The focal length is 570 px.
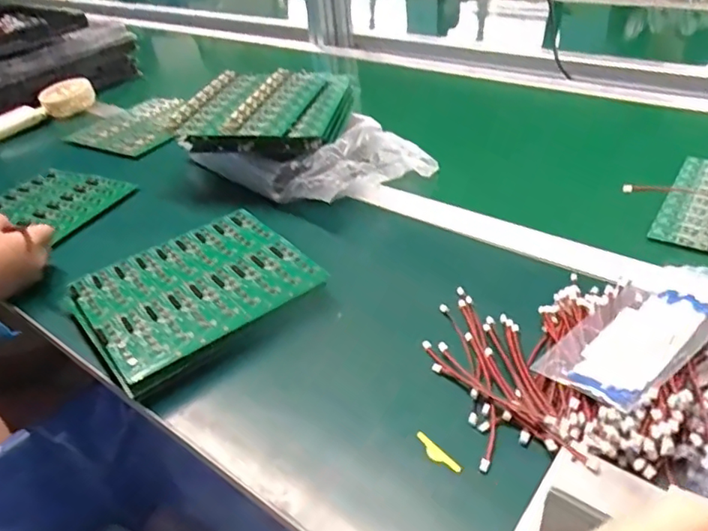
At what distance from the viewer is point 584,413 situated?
15.48 inches

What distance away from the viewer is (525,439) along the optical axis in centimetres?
40.3

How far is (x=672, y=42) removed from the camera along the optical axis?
1.337 meters

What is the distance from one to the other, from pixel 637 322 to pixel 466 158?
1.008 metres

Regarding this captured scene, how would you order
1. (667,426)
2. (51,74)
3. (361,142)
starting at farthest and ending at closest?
(51,74) > (361,142) > (667,426)

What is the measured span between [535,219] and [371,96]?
552mm

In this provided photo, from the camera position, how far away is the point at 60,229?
2.143 feet

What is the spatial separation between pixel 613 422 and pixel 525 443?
0.061 m

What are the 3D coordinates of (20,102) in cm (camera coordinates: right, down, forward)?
(-56.3, -27.5, 95.7)

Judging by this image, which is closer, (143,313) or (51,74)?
(143,313)

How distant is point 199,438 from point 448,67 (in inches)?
48.76

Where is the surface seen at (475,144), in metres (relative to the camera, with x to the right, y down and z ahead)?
(0.295, -0.294, 1.374)

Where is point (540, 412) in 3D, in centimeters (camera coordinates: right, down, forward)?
(13.4, 10.6, 40.9)

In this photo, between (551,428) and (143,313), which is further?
(143,313)

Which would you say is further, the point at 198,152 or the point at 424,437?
the point at 198,152

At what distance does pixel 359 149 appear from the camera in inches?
25.72

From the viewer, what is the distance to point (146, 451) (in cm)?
71.3

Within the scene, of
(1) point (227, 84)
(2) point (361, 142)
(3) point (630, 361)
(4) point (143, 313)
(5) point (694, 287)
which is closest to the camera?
(3) point (630, 361)

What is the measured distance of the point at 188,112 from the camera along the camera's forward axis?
71.0 cm

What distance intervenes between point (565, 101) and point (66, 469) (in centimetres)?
122.7

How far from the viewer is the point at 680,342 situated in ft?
1.330

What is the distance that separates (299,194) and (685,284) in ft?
1.275

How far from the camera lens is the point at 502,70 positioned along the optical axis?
4.838ft
